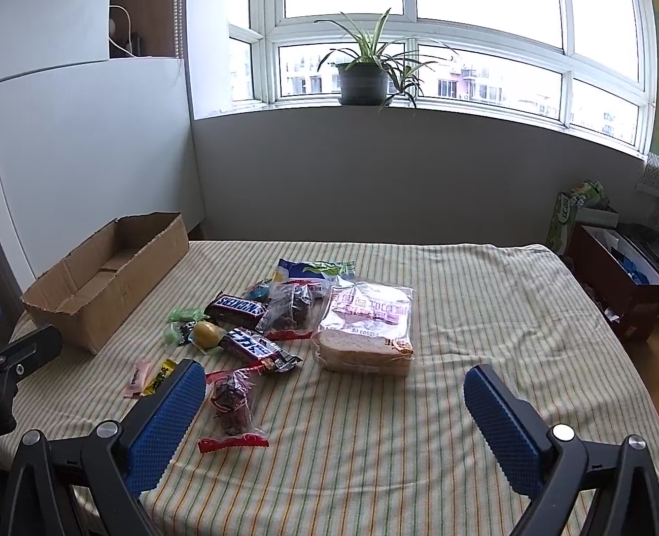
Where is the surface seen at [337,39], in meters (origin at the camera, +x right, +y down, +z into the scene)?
(0.033, -1.098, 1.212)

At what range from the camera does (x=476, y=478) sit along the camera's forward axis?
165 millimetres

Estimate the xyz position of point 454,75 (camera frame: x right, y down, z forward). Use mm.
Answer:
(615, -954, 1243)

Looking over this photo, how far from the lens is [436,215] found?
85.3 centimetres

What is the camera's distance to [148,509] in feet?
0.472

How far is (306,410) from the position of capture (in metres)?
0.231

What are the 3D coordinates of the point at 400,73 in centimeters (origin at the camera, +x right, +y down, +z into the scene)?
(14.8, -41.1, 55.7)

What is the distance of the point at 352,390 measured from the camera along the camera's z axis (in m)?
0.246

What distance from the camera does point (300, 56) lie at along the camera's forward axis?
51.25 inches

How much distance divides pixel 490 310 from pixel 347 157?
608 millimetres

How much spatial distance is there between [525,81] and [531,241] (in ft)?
3.348

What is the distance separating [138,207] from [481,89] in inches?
61.44

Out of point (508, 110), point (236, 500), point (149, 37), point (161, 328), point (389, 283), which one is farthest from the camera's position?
point (508, 110)

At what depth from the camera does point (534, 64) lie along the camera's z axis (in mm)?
1089

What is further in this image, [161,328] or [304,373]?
[161,328]

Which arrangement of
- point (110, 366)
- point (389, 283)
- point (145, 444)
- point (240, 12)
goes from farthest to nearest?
point (240, 12)
point (389, 283)
point (110, 366)
point (145, 444)

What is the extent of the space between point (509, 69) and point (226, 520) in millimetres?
1845

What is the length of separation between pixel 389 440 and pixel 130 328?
0.311m

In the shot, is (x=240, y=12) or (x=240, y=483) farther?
(x=240, y=12)

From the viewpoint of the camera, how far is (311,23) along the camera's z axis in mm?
1154

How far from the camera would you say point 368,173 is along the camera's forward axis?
0.819 m

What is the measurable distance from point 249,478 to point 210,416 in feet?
0.216
